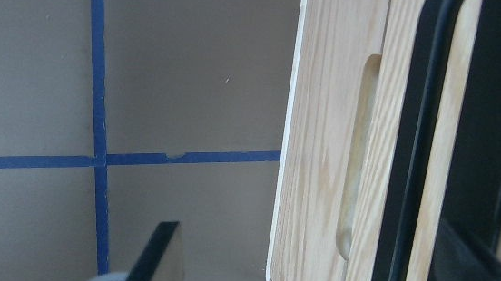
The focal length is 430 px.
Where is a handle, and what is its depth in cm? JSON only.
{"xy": [368, 89], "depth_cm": 25.2}
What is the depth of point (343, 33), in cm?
28.5
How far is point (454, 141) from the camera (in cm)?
15.7
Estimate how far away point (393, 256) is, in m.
0.149
